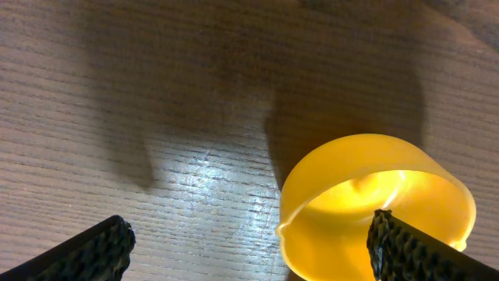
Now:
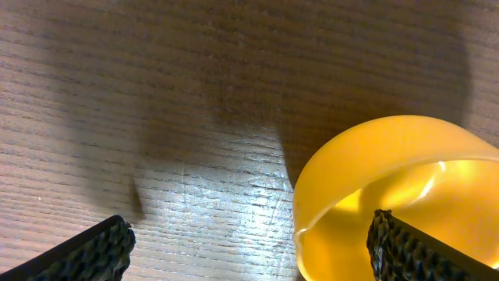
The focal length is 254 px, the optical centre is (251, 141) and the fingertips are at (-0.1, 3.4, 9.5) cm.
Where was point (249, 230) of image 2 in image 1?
[246, 233]
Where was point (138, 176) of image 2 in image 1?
[153, 187]
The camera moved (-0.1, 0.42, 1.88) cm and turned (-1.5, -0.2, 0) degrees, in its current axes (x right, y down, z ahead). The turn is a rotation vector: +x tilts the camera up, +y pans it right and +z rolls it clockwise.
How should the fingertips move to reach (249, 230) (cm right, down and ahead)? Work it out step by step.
In image 1: (246, 233)
Lens distortion: small
With the camera's turn undone = (246, 233) rotated by (1.5, 0.2, 0) degrees = (247, 226)
Parallax in y = 226 − 230 = -4 px, too small to triangulate
Depth ≈ 10.6 cm
Right of the camera = (x − centre x) × depth / focal length = (249 − 251) × 10.6 / 254 = -0.1 cm
Down from the camera = (y − centre y) × depth / focal length = (230 − 141) × 10.6 / 254 = 3.7 cm
From the fingertips = (right, down, depth) − fingertips = (-0.1, 3.7, 10.6) − (-0.1, 3.4, 9.5) = (0.0, 0.3, 1.1) cm
Would the fingertips close on that exact spot? maybe
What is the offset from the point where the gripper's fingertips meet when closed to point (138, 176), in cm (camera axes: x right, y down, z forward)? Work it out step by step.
In image 1: (153, 187)
Lens distortion: small
With the camera's turn undone = (153, 187) rotated by (1.5, 0.2, 0) degrees = (154, 180)
Parallax in x = 154 − 138 = 16 px
Pixels from centre = 154 − 251 = -97 px
Depth = (focal length × move right − pixels from centre × move ahead) / parallax = (254 × (-0.1) − (-97) × 1.88) / 16 = (-25.4 − (-182.36)) / 16 = 156.96 / 16 = 9.8 cm
Right of the camera = (x − centre x) × depth / focal length = (138 − 251) × 9.8 / 254 = -4.4 cm
Down from the camera = (y − centre y) × depth / focal length = (176 − 141) × 9.8 / 254 = 1.4 cm
From the fingertips = (right, down, depth) − fingertips = (-4.4, 1.4, 9.8) − (-0.1, 3.4, 9.5) = (-4.3, -2.0, 0.3) cm
Would the fingertips close on that exact spot? maybe
